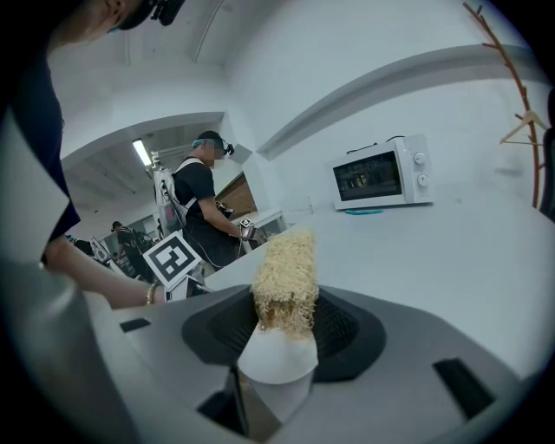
I'm trying to tell which is farther from the camera, the surface at <393, 147> or the surface at <250, 178>.
The surface at <250, 178>
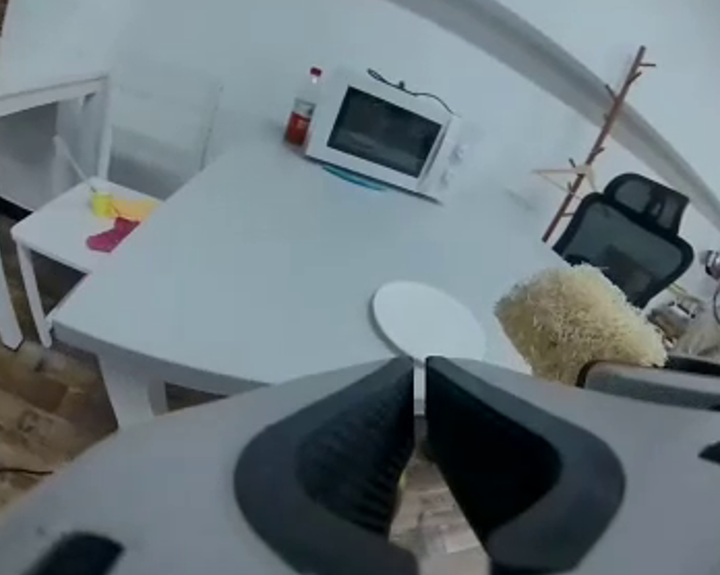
I'm trying to tell which is farther from the camera, the surface at <249, 257> or the surface at <468, 203>.
The surface at <468, 203>
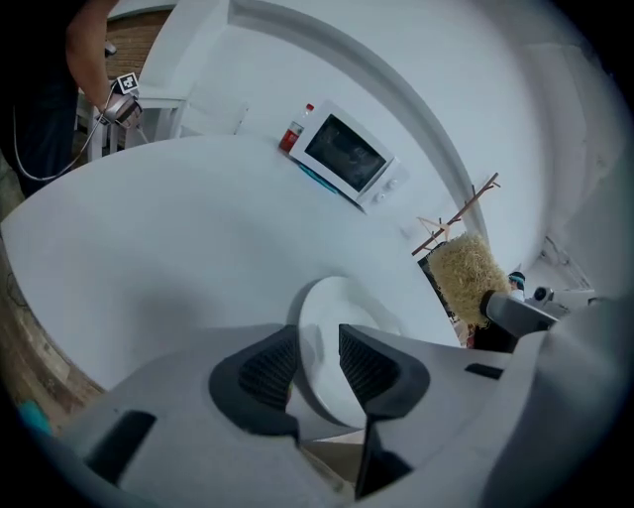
I'm trying to tell which is farther from the camera, the surface at <377, 130> or the surface at <250, 169>.
The surface at <377, 130>
